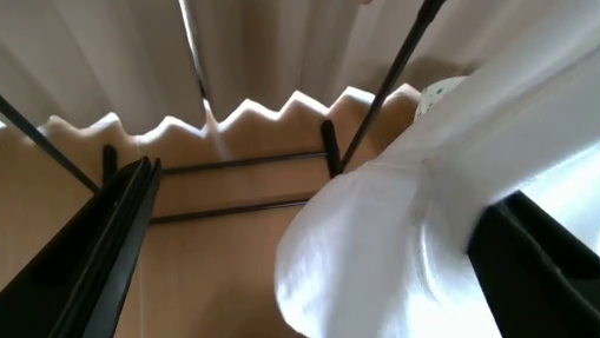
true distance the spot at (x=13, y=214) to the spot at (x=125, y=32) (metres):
0.75
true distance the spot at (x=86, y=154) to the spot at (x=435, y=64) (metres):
1.21
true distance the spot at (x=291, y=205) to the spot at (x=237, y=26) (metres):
0.58
